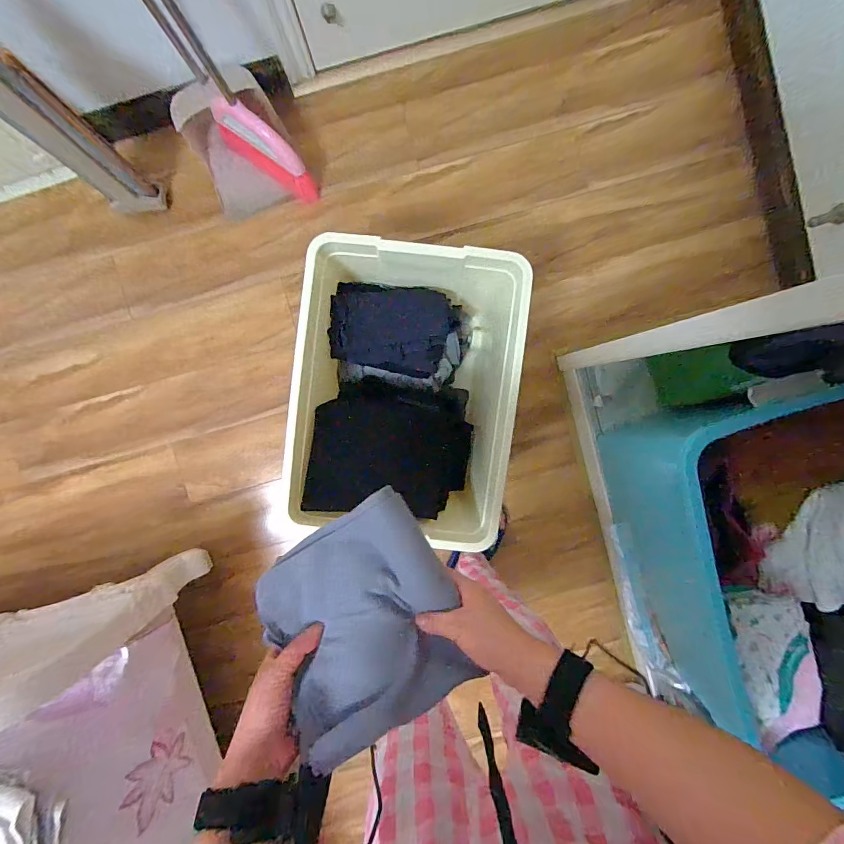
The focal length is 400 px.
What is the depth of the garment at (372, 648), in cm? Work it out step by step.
Edge pixels: (292, 706), (460, 600)
Physical size: about 19.3 cm
Size in pixels = sqrt((460 - 292)^2 + (706 - 600)^2) = 199 px
Depth = focal length * physical size / size in pixels = 400 * 19.3 / 199 = 38.8 cm
